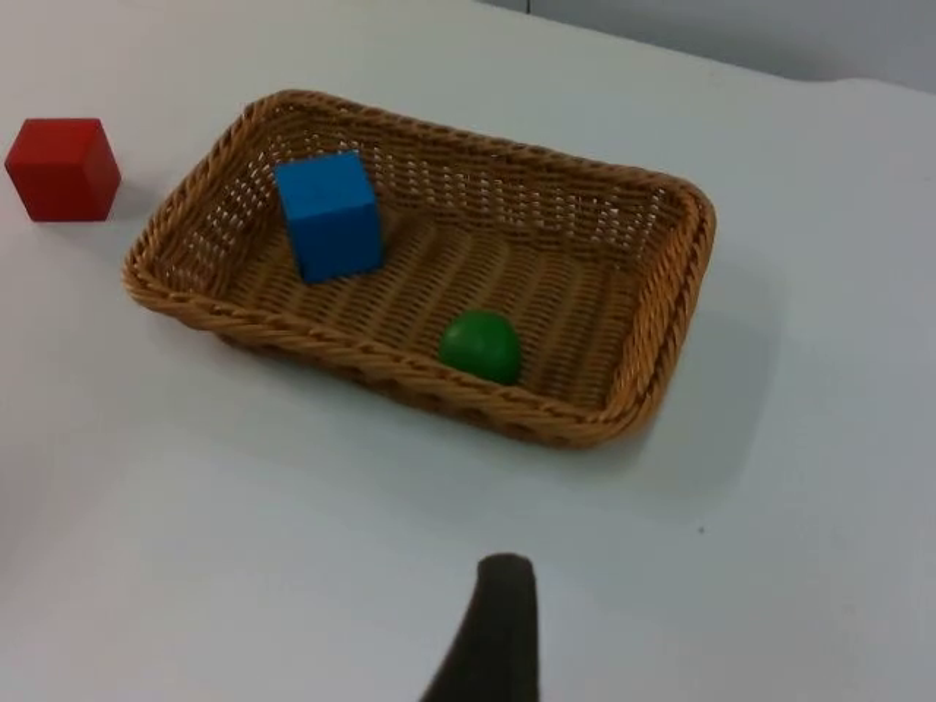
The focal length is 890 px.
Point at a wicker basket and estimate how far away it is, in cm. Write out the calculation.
Pixel: (644, 344)
Opposite edges: (176, 187), (686, 333)
Span in pixels = √((686 - 176)² + (333 - 187)²) = 530 px
Real span ≈ 29.9 cm
Distance from the camera = focal length · real span / span in pixels = 890 · 29.9 / 530 = 50.2 cm
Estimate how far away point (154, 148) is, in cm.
64.2
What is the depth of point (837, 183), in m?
0.615
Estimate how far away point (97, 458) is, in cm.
46.7
